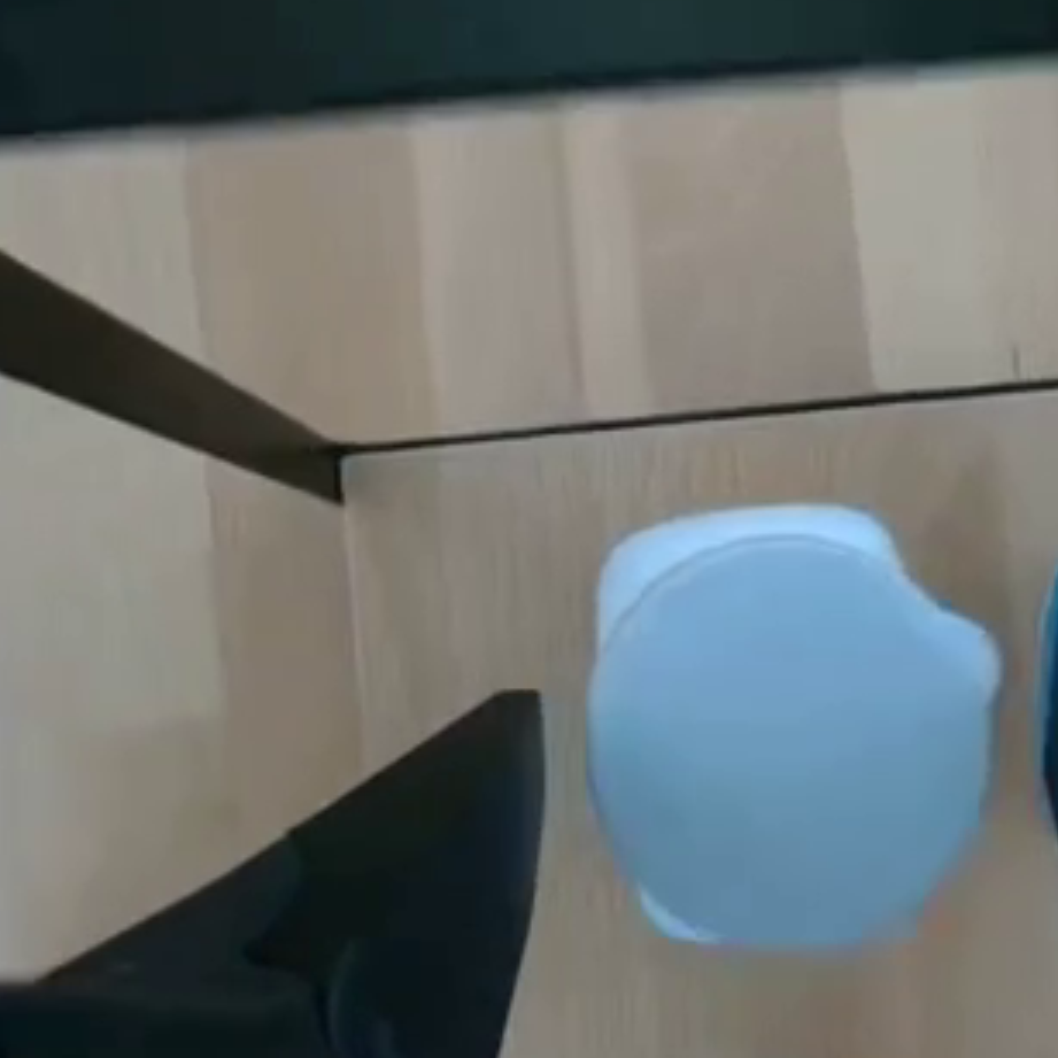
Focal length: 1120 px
Width across the white medicine bottle at (784, 721), please.
Approximately 38 mm.
What's the range from the camera to the white medicine bottle at (784, 721)?
Approximately 105 mm.
